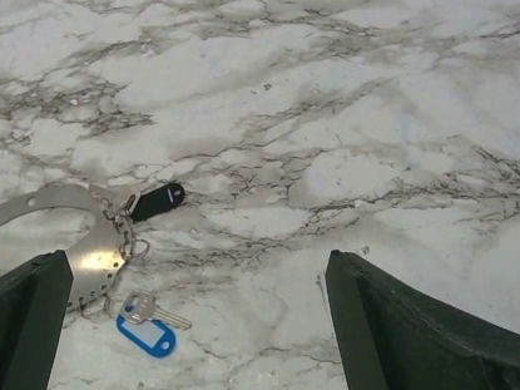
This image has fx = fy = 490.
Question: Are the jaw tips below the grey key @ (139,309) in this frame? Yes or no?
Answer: no

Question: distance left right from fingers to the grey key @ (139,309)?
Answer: left 48 mm

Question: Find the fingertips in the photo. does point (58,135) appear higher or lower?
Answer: higher

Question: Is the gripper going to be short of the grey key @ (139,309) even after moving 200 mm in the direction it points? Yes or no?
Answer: no

